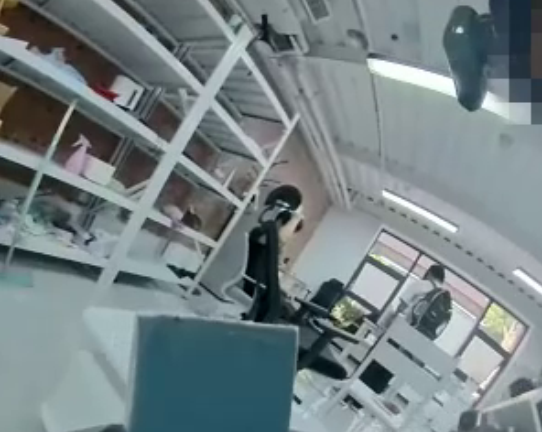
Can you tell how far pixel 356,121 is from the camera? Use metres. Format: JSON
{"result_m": 3.73}

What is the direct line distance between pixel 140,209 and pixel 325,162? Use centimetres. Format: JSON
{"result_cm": 337}

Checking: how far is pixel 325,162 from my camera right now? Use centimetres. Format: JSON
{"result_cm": 446}

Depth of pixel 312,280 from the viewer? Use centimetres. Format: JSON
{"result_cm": 542}

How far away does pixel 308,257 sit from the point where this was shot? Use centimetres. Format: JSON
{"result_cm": 561}

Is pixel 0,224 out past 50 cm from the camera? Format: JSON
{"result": true}

